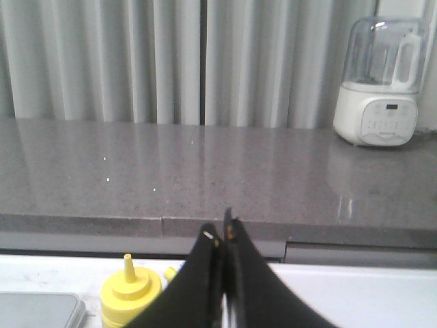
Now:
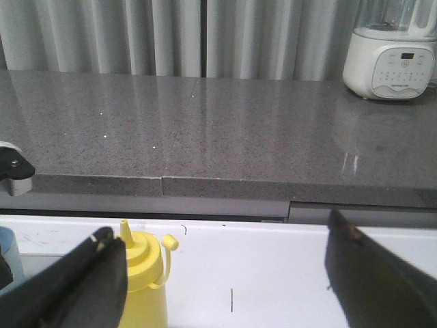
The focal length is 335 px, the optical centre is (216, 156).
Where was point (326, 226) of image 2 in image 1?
[320, 266]
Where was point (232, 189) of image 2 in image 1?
hidden
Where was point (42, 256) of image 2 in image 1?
[42, 295]
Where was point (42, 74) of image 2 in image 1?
[49, 122]
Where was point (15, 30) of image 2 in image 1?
[25, 82]
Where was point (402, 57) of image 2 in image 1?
[387, 107]
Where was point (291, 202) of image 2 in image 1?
[287, 242]
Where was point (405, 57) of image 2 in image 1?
[390, 108]
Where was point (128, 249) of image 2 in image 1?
[130, 284]
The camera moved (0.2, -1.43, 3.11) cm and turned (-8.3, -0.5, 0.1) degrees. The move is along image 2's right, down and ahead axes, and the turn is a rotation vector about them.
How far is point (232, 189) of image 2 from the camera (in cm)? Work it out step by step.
Match in image 1: hidden, so can't triangulate
Depth by eye ≈ 58.3 cm
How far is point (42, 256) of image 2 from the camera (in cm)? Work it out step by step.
Match in image 1: (42, 295)
Lens distortion: small
Without the rotation = (42, 295) rotated by (8.3, 0.5, -0.1) degrees = (54, 241)
Parallax in y = 241 - 256 = -15 px
Pixels from centre = 241 - 156 = 85 px
Depth = (focal length * move down - pixels from centre * move ahead) / parallax = (335 * (-1.43) - 85 * 3.11) / (-15) = (-479.05 - 264.35) / (-15) = -743.4 / (-15) = 49.6 cm
